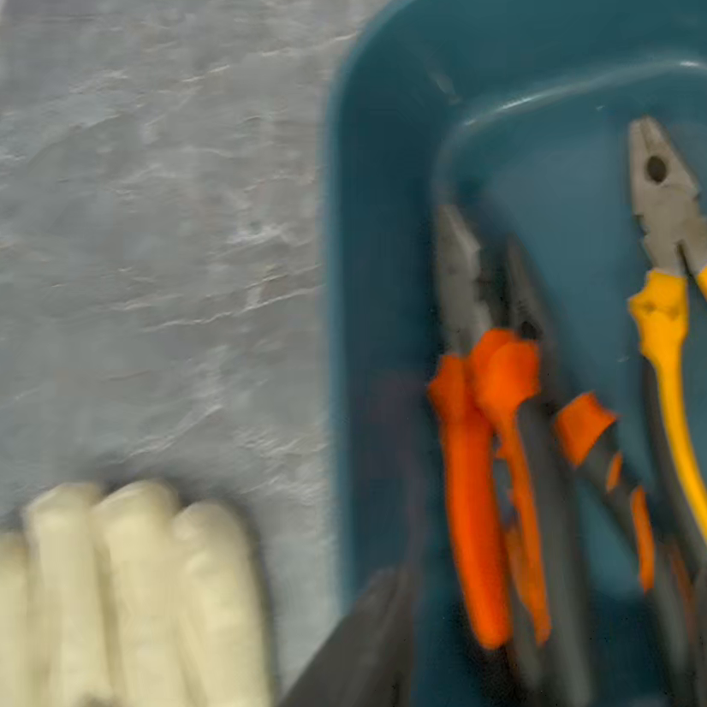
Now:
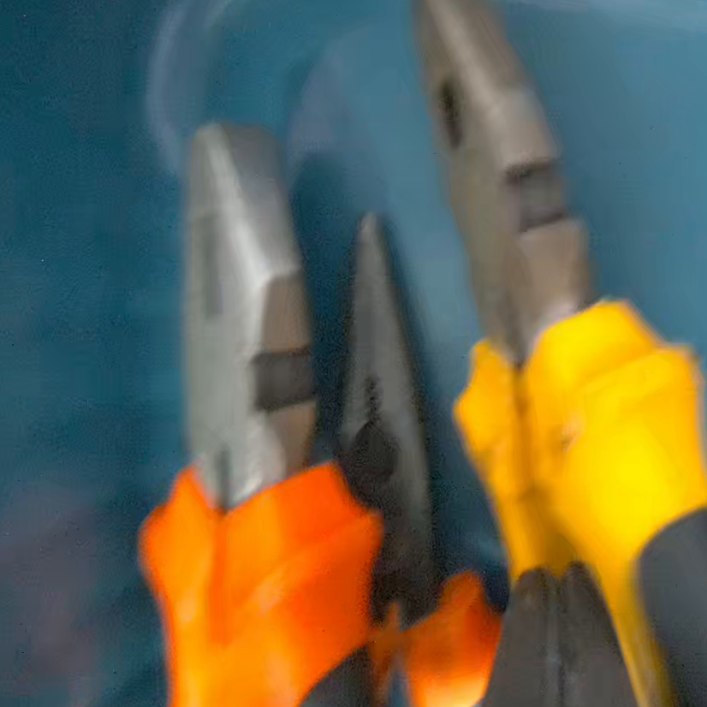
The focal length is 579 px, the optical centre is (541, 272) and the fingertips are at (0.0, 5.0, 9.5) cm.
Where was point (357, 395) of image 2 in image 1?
[515, 309]
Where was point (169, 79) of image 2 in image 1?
[434, 188]
